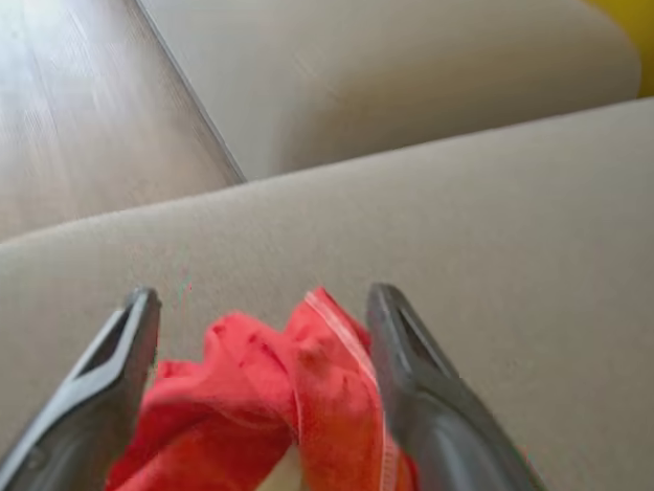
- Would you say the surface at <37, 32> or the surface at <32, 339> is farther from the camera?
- The surface at <37, 32>.
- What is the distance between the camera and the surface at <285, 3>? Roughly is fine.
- 70 cm.
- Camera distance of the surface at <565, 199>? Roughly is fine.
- 50 cm.
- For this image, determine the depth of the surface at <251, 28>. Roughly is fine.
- 67 cm.
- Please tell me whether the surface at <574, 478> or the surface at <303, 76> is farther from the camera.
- The surface at <303, 76>.
